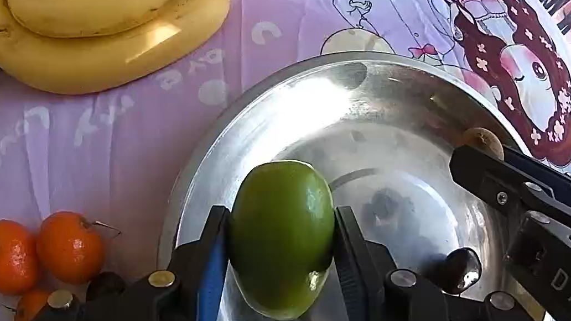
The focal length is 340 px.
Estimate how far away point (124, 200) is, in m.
0.166
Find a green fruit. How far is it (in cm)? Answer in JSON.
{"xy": [282, 240], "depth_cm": 9.9}
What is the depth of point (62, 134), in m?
0.175
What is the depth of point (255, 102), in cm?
16.6
